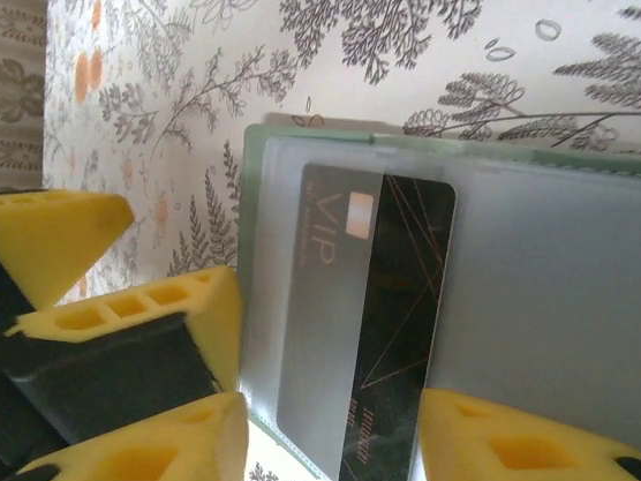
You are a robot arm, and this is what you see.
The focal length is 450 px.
- Sideways, where's the card holder near (556, 287) compared to the fingertips? [millimeters]
= 42 to the right
